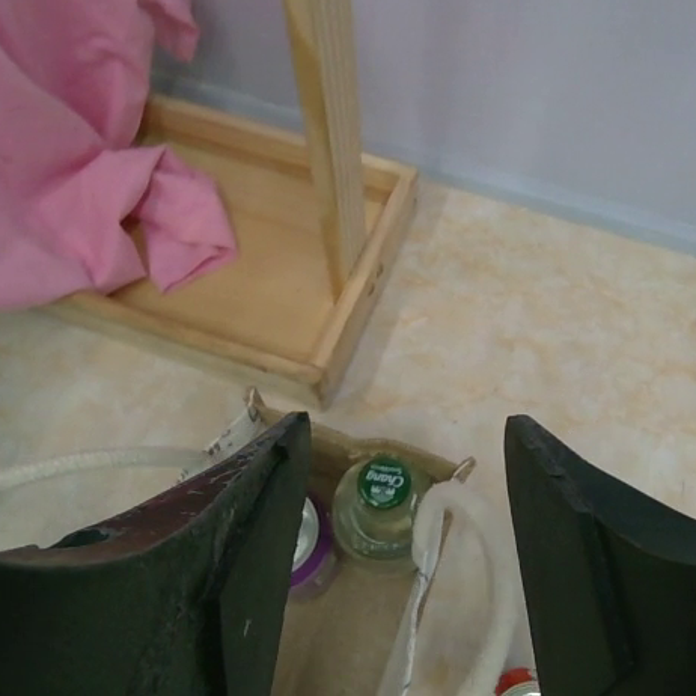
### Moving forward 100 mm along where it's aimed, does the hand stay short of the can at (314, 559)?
no

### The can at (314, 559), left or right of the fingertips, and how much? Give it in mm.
59 mm to the left

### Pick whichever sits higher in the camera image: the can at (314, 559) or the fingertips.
the fingertips

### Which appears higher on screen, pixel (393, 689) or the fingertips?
the fingertips

